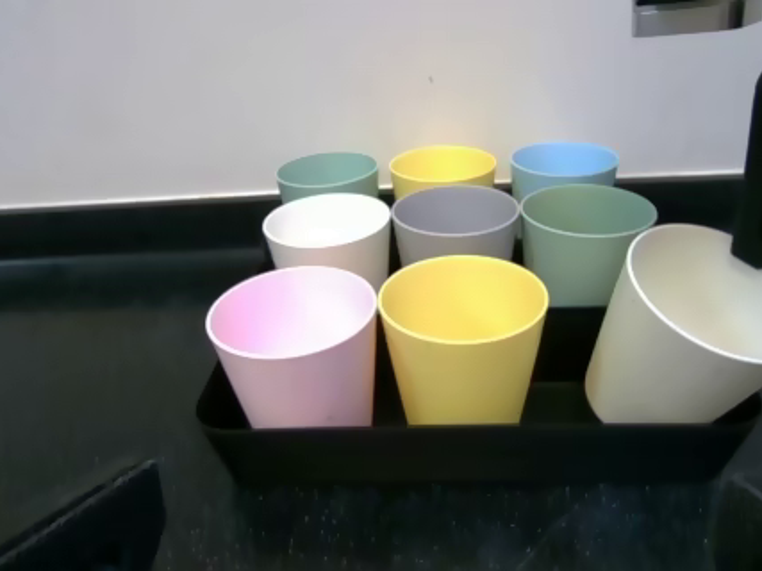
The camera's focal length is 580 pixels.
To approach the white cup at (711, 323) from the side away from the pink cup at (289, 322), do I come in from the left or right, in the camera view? right
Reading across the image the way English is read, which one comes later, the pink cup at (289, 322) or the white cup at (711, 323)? the white cup
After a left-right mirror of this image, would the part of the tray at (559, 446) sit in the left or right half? left
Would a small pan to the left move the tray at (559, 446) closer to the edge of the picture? yes
